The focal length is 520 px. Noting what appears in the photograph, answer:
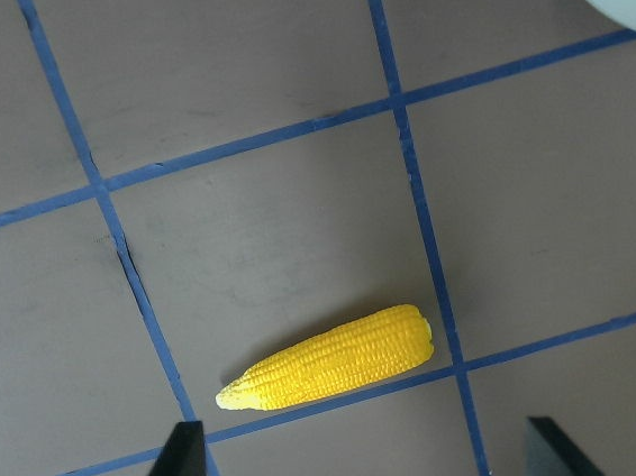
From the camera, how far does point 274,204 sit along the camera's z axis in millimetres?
415

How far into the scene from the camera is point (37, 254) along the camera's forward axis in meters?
0.42

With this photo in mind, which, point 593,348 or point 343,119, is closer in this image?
point 343,119

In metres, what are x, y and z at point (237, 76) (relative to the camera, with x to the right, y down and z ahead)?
(-0.060, -0.120, 0.389)

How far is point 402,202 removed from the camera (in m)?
0.42

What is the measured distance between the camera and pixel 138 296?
16.89 inches

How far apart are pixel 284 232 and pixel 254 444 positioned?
0.655 ft

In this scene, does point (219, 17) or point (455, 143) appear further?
point (455, 143)

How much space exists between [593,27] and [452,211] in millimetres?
173

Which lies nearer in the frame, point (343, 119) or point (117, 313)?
point (343, 119)

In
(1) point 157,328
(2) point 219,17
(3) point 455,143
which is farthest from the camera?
(1) point 157,328

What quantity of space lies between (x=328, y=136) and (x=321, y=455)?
0.29 m

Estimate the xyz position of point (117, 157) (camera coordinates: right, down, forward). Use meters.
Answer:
(-0.154, -0.062, 0.400)

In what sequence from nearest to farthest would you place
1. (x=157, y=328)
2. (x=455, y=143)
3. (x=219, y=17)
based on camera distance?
(x=219, y=17) < (x=455, y=143) < (x=157, y=328)

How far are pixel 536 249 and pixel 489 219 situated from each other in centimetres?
5.0

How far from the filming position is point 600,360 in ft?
1.52

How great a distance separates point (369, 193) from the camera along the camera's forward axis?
0.42 meters

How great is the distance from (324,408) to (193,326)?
138 mm

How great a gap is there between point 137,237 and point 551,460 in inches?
14.07

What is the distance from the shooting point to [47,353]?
1.435ft

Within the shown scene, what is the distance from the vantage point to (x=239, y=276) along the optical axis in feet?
1.41

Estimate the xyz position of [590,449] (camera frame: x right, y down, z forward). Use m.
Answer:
(0.257, 0.200, 0.487)

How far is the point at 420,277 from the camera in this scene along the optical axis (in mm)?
437
